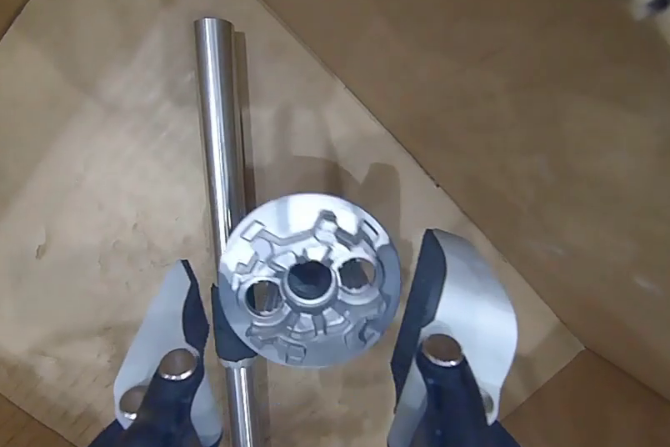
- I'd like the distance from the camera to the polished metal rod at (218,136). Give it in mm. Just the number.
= 152
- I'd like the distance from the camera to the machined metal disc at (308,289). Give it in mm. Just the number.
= 129
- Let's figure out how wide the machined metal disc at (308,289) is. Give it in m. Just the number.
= 0.056
